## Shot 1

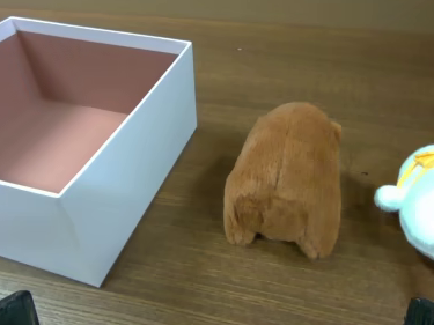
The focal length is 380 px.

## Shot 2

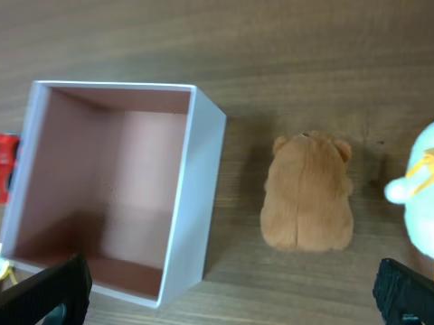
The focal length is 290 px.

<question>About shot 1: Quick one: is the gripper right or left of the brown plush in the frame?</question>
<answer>left</answer>
